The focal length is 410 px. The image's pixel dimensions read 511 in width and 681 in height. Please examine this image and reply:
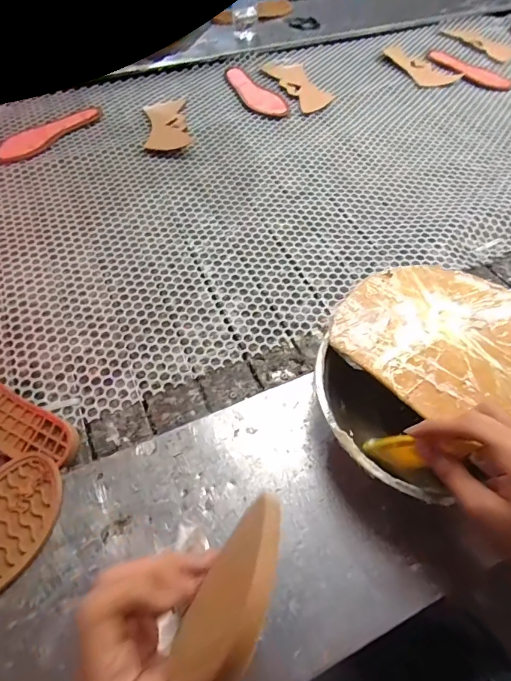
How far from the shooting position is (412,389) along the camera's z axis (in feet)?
1.22

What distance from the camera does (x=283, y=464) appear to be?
1.313 ft

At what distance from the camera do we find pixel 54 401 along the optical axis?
470mm

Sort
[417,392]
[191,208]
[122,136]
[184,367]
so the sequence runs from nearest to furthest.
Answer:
[417,392], [184,367], [191,208], [122,136]

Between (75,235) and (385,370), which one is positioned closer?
(385,370)

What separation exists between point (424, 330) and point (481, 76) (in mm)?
885

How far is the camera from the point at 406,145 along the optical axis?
2.608ft

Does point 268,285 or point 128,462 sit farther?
point 268,285

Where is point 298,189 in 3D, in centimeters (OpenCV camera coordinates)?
(7.4, -26.2, 70.3)

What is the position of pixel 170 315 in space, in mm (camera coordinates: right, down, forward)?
(-113, -33, 543)

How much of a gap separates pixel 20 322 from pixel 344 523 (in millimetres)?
467

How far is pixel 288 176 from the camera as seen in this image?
724 mm

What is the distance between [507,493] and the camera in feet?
0.88

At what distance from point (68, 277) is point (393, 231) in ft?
1.61

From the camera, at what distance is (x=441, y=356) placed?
0.39 m

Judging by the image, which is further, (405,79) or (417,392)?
(405,79)

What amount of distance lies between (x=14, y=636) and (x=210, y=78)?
102.8 centimetres

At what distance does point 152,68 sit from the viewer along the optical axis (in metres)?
0.93

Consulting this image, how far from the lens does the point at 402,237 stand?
621 mm

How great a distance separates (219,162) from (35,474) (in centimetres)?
59.5

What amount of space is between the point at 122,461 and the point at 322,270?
37.2 cm

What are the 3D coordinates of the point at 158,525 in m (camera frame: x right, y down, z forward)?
(-0.089, 0.168, 0.370)

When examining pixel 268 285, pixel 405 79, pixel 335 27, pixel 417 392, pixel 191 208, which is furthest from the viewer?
pixel 335 27
